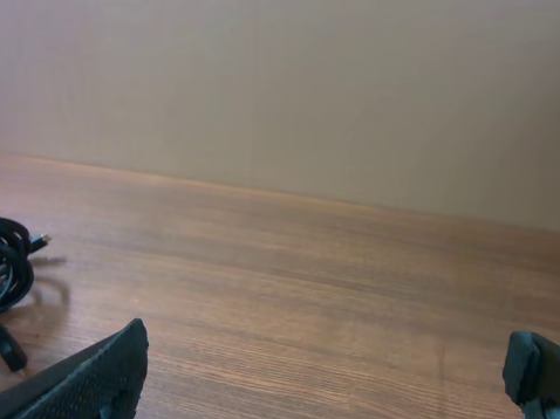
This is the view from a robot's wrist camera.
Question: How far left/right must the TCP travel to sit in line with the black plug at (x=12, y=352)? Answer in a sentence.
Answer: I need to move sideways to line up with the black plug at (x=12, y=352), and the move is 0.242 meters to the left.

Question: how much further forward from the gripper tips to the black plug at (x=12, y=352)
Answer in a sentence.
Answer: Looking down the gripper's axis, the fingertips are behind the black plug at (x=12, y=352) by 0.139 meters.

